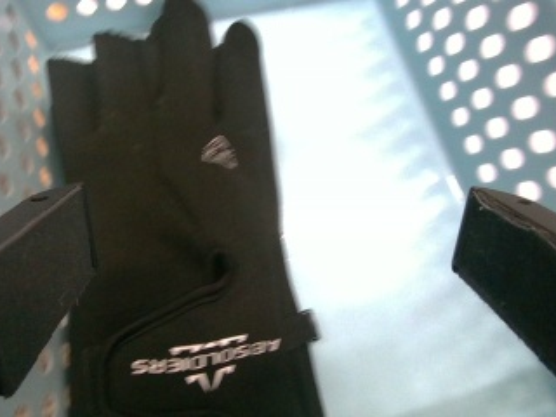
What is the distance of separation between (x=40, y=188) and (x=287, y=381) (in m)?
0.126

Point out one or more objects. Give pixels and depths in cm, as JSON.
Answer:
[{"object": "basket", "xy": [542, 96], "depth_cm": 14.8}, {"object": "black glove", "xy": [179, 228], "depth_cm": 14.0}]

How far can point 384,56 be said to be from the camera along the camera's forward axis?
218 mm

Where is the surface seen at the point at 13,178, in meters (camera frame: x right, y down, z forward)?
(-0.098, -0.011, 0.132)

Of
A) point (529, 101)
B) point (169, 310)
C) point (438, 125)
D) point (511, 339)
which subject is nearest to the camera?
point (169, 310)

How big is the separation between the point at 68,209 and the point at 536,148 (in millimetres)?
167

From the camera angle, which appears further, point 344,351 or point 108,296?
point 344,351

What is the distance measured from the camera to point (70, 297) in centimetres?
7.4

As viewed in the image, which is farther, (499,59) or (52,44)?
(52,44)

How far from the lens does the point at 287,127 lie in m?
0.196

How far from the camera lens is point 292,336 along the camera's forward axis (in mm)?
145

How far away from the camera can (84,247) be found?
0.079 metres

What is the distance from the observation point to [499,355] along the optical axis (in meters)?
0.177

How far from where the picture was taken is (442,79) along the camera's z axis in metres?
0.195

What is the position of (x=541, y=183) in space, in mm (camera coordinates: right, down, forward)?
(104, -10, 156)

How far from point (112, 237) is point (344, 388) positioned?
0.115 metres

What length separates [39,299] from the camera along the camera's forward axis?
2.54 inches
